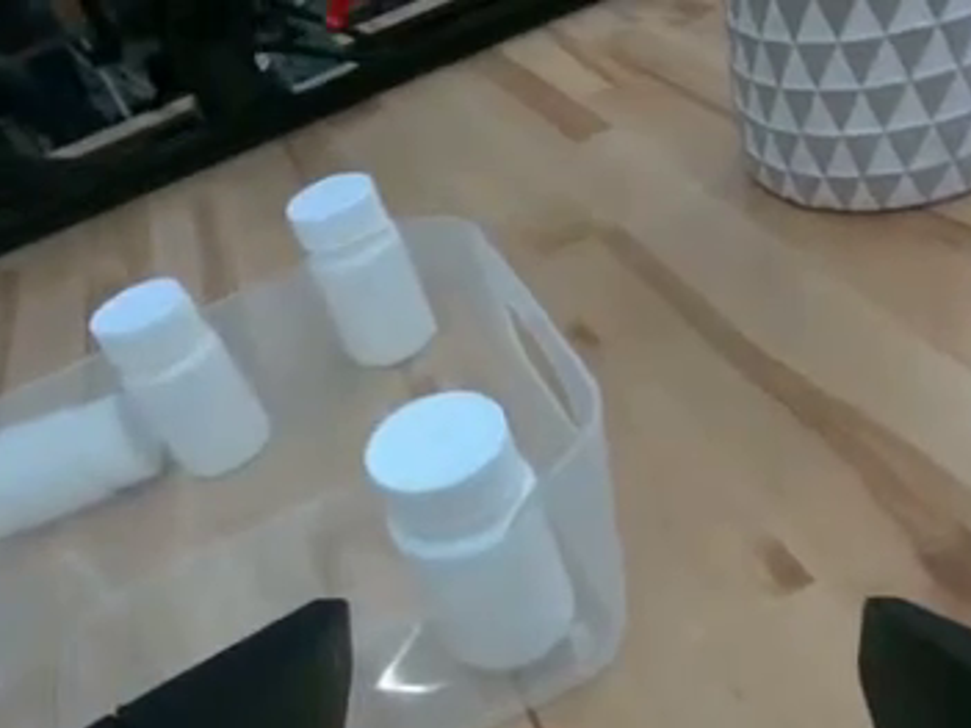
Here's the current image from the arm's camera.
Planning a pinch grasp on the white cap at pixel [336, 211]: how wide is it? No need to be exact.
3 centimeters
How long would a straight line from the bottle at pixel [361, 261] to the white cap at pixel [336, 211] be? No need to be exact.
2 centimeters
